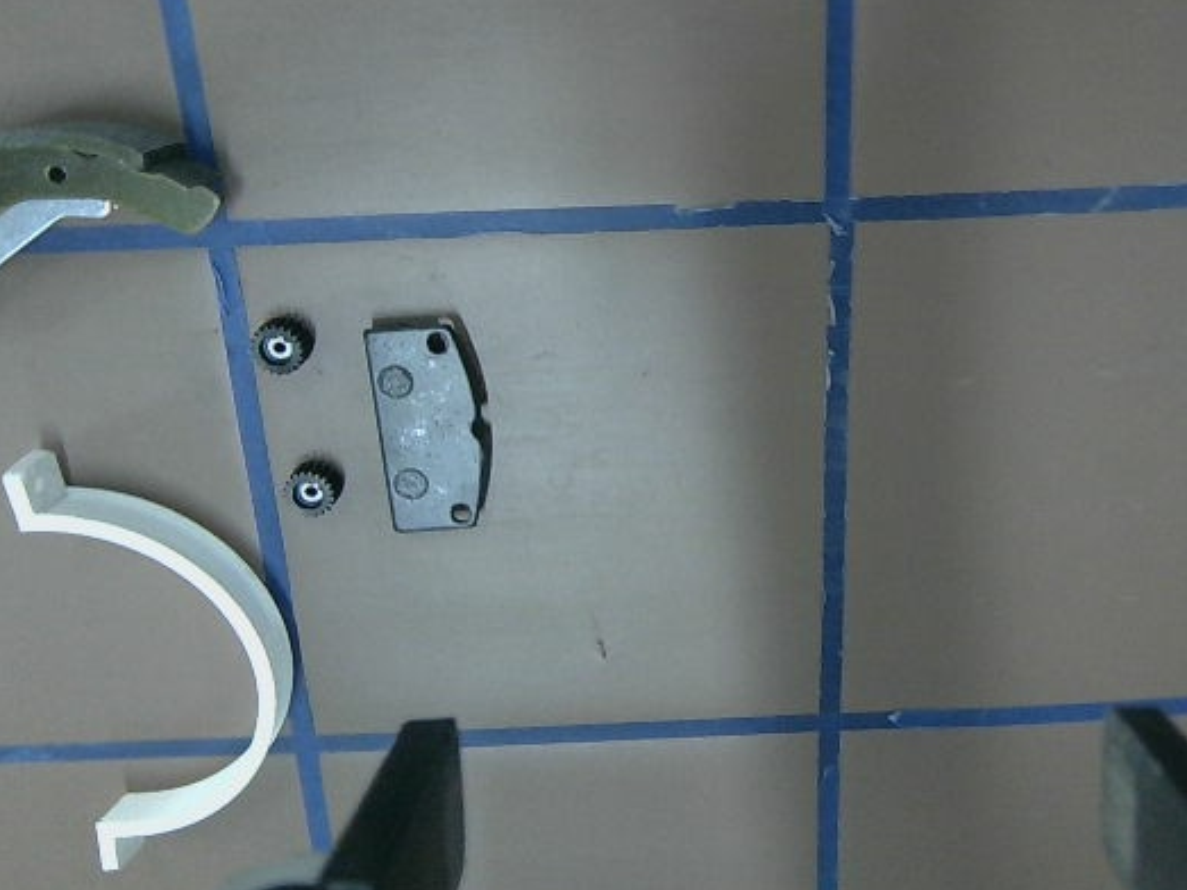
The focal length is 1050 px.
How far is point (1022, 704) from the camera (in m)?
0.487
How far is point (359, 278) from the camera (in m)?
0.414
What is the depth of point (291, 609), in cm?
46.1
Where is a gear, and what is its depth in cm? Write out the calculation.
Pixel: (284, 341)
Edges: (262, 364), (304, 323)
Size in pixels = sqrt((304 - 262)**2 + (364 - 323)**2) = 59 px
True size ~ 2.4 cm
Depth = focal length * true size / size in pixels = 1050 * 2.4 / 59 = 42.7 cm
